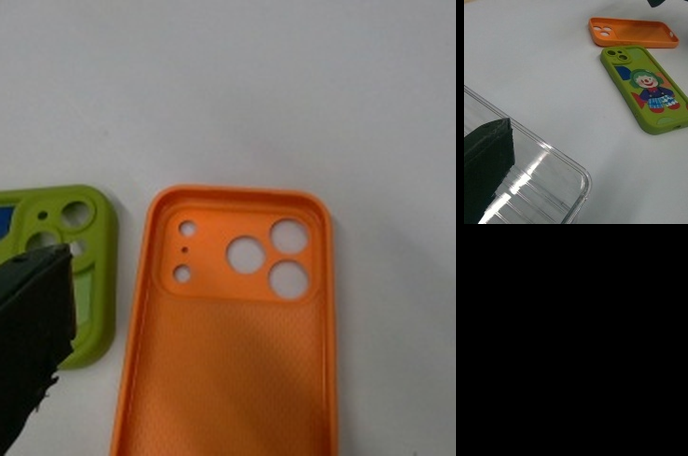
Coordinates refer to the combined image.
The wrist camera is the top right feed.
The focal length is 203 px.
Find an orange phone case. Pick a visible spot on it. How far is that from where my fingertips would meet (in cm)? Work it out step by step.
Where the fingertips would meet: pixel (611, 125), depth: about 11.4 cm
Orange phone case: pixel (634, 32), depth: about 36.3 cm
Forward = object depth - fingertip depth = 36.3 - 11.4 = 24.9 cm
Right of the fingertips: about 6.3 cm
Down from the fingertips: about -15.1 cm
Straight-line distance = sqrt(forward^2 + right^2 + down^2) = sqrt(24.9^2 + 6.3^2 + (-15.1)^2) = 29.8 cm
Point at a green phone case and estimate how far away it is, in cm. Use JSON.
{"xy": [650, 88], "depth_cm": 25.8}
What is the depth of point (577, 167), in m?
0.186
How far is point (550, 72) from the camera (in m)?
0.267
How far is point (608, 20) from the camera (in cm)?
36.5
